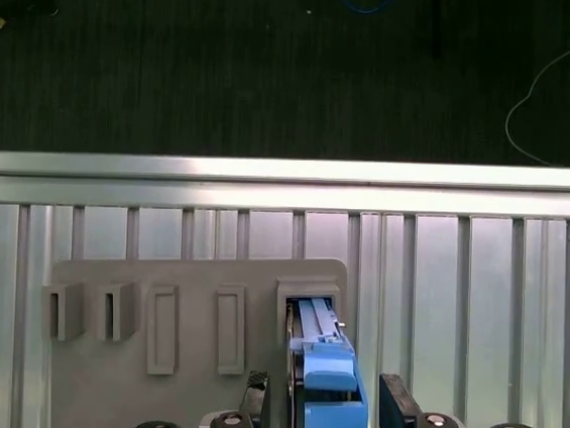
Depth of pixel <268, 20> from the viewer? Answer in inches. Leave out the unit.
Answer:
43.8
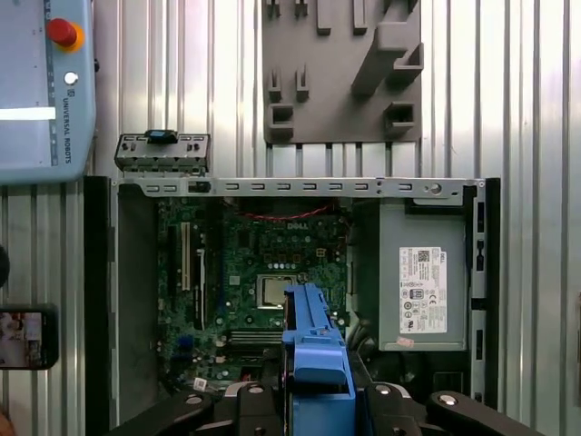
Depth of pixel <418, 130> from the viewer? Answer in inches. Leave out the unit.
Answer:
18.7
